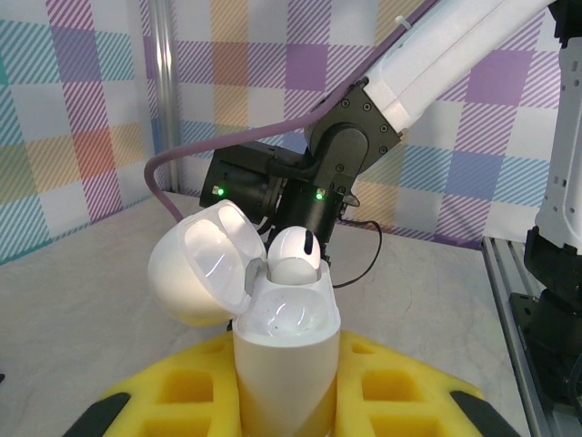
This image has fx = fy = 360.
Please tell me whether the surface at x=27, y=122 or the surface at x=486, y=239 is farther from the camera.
the surface at x=486, y=239
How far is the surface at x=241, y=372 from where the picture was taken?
roughly 6.5 cm
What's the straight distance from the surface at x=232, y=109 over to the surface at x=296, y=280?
roughly 80.1 cm
